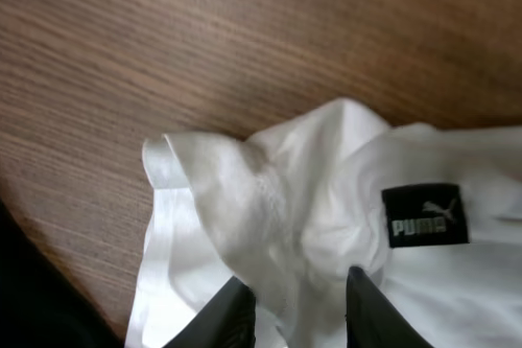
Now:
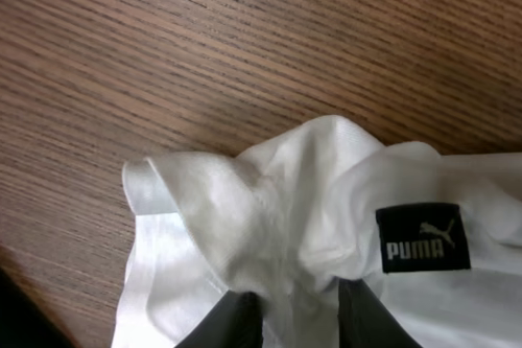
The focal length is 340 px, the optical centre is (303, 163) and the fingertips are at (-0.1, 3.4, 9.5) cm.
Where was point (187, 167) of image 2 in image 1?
[201, 148]
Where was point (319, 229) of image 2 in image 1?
[328, 208]
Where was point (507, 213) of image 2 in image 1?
[503, 191]
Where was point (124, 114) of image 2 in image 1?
[142, 92]
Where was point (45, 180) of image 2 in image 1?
[68, 155]
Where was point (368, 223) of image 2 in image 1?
[374, 202]
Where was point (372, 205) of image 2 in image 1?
[378, 185]
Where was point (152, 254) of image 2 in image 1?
[170, 225]
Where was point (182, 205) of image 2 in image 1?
[194, 184]
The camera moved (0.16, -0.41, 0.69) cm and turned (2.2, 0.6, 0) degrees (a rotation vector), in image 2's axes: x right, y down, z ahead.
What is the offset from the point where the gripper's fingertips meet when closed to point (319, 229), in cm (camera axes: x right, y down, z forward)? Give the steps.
Match in image 1: (328, 208)
Lens distortion: small
Corrected for the turn = (328, 208) rotated by (-2.2, -0.6, 0) degrees = (325, 221)
Disparity in y = 221 - 229 = -8 px, too small to triangulate
Depth: about 10.1 cm
Right of the camera = (x - centre x) * depth / focal length = (319 - 303) * 10.1 / 340 = 0.5 cm
Down from the camera = (y - centre y) * depth / focal length = (229 - 163) * 10.1 / 340 = 2.0 cm
Offset = (right, down, depth) - fingertips = (0.5, 2.0, 10.1) - (-0.1, 3.4, 9.5) = (0.6, -1.4, 0.6) cm
Between the fingers? maybe
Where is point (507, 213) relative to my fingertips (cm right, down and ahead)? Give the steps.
Match in image 1: (503, 191)
Lens distortion: small
Corrected for the turn = (503, 191) rotated by (-2.2, -0.6, 0) degrees = (499, 204)
Disparity in y = 204 - 213 = -9 px, too small to triangulate
Depth: about 9.5 cm
Right of the camera = (x - centre x) * depth / focal length = (507 - 303) * 9.5 / 340 = 5.7 cm
Down from the camera = (y - centre y) * depth / focal length = (213 - 163) * 9.5 / 340 = 1.4 cm
Offset = (right, down, depth) - fingertips = (5.7, 1.4, 9.5) - (-0.1, 3.4, 9.5) = (5.8, -2.0, 0.0) cm
Between the fingers? no
